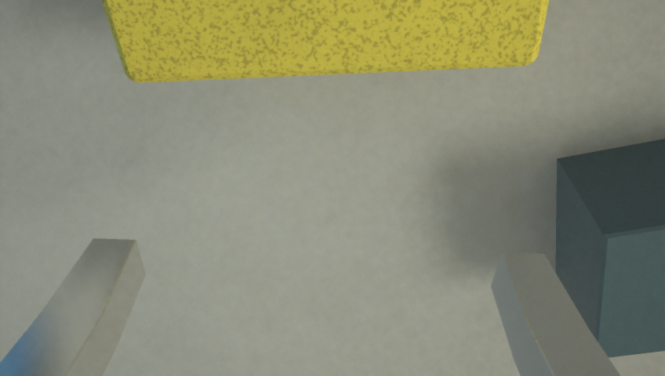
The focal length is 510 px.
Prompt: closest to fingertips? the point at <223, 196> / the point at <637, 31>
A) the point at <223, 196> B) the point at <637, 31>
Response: A)

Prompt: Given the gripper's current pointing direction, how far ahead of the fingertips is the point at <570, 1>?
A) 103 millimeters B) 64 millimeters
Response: B)

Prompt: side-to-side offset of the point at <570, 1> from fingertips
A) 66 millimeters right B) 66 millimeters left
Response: A)

